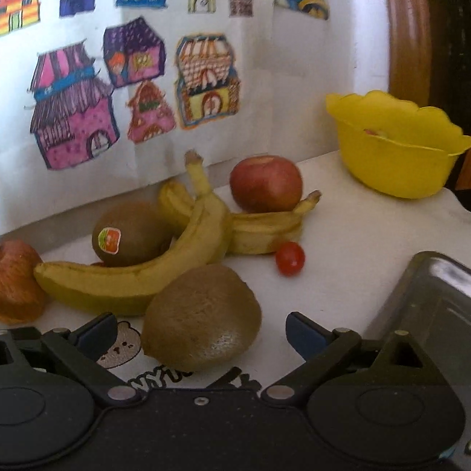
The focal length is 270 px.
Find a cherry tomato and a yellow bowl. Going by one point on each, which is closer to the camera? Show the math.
Cherry tomato: at (289, 258), depth ≈ 19.6 cm
Yellow bowl: at (394, 145), depth ≈ 21.7 cm
Depths: 19.6 < 21.7
Answer: cherry tomato
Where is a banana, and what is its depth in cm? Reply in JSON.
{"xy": [133, 280], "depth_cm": 16.7}
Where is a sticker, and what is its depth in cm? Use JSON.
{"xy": [109, 240], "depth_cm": 19.0}
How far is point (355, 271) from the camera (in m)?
0.200
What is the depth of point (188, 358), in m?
0.127
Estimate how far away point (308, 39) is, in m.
0.275
